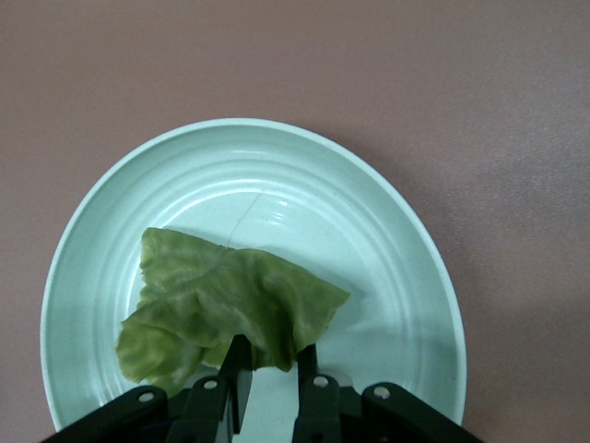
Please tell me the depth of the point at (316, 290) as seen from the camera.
Roughly 15.2 cm
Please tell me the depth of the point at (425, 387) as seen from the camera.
Roughly 14.0 cm
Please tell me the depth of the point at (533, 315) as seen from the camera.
Roughly 14.5 cm
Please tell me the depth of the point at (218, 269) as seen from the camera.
Roughly 16.3 cm
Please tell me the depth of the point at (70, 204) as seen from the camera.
Roughly 21.5 cm
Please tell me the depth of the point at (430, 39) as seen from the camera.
Roughly 16.2 cm
